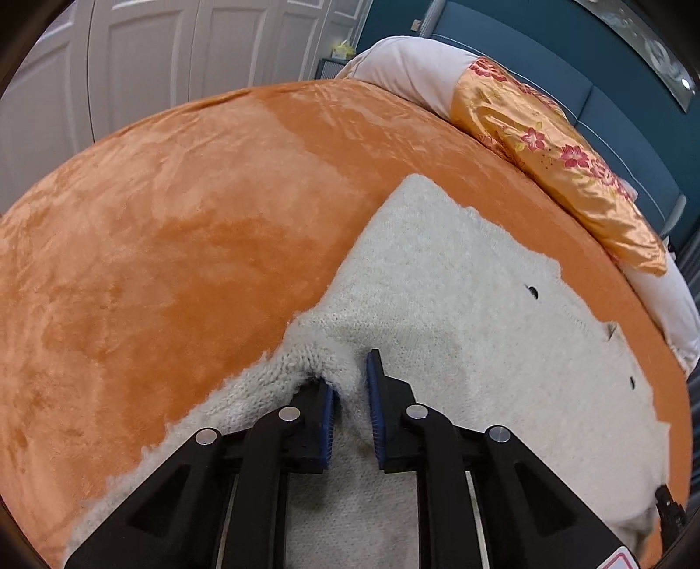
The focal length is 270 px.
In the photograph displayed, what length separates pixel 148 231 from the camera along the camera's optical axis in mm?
134

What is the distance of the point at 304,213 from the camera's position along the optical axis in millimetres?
182

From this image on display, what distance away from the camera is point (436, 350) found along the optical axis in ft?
0.47

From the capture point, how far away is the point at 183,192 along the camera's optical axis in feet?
0.53

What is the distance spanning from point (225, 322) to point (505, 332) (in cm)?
18.0

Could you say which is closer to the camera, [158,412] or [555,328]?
[158,412]

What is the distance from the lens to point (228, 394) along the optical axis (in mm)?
95

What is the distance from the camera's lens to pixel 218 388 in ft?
0.34

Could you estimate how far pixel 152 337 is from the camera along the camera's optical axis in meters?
0.10

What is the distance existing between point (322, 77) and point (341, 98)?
1.14 metres

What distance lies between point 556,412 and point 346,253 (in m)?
0.21

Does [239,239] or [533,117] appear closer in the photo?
[239,239]

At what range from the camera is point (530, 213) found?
13.62 inches

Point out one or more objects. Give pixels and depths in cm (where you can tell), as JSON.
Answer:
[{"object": "teal headboard", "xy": [612, 96]}, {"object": "orange floral cover", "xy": [559, 161], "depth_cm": 43.8}, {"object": "white pillow roll", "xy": [407, 65], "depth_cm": 50.5}, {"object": "cream knitted garment", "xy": [459, 284]}, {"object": "orange bed cover", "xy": [175, 228], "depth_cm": 14.2}]

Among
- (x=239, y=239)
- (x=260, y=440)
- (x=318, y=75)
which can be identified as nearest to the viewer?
(x=260, y=440)

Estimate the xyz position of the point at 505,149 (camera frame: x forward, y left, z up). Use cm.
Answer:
(51.0, -36.3, 34.1)

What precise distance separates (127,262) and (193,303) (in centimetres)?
5.6

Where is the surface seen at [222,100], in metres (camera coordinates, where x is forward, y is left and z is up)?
(0.274, 0.178, 0.262)
